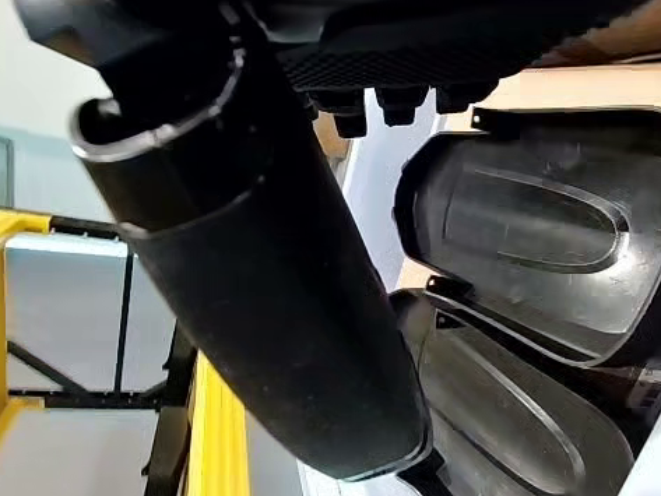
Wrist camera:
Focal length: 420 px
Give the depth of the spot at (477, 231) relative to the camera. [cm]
Approximately 33.3 cm
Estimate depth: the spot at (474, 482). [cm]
Approximately 30.0 cm
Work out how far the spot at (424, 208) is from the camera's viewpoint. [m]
Approximately 0.405 m
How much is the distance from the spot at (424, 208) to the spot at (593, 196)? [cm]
Approximately 17.2 cm
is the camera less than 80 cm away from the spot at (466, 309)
Yep
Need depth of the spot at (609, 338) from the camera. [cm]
Approximately 23.3 cm
